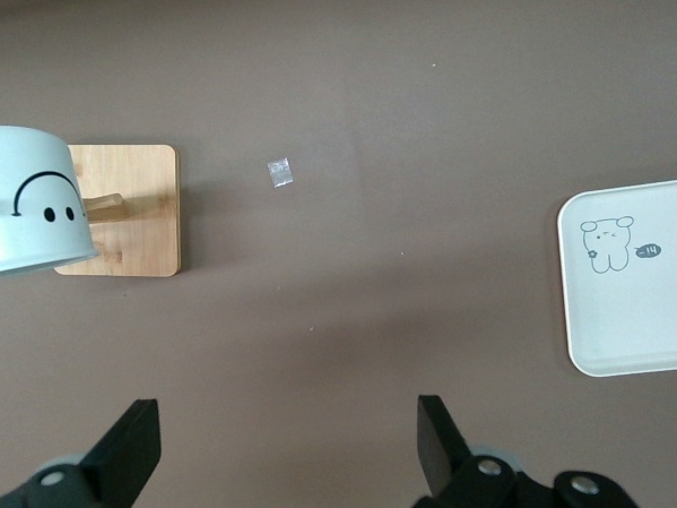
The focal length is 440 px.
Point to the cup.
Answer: (x=11, y=218)
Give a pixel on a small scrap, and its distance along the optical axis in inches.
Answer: (x=280, y=171), 20.7in
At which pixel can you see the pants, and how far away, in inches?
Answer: not found
